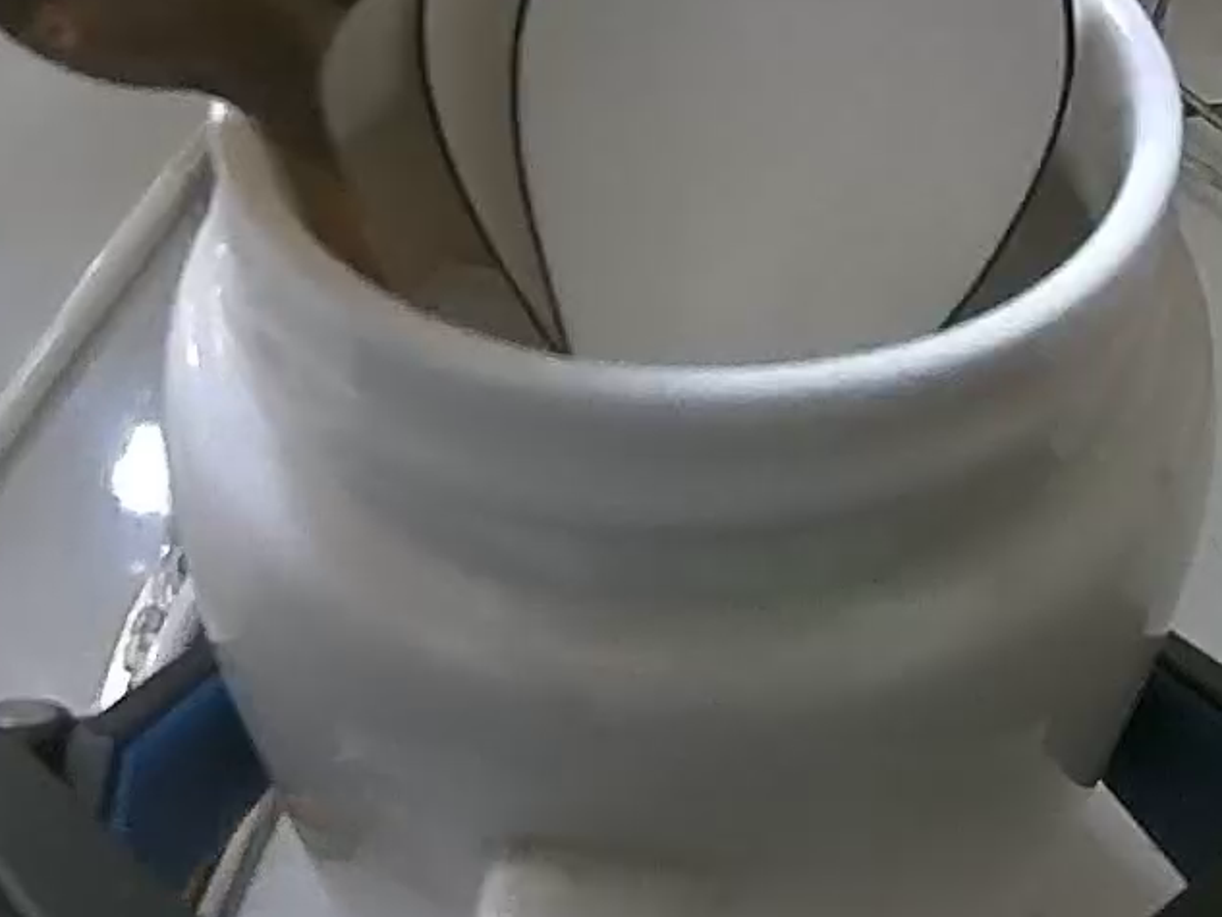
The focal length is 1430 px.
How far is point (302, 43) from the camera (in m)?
0.080
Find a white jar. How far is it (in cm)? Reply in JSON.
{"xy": [649, 692], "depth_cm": 7.7}
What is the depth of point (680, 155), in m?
0.094
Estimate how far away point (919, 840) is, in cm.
8.8
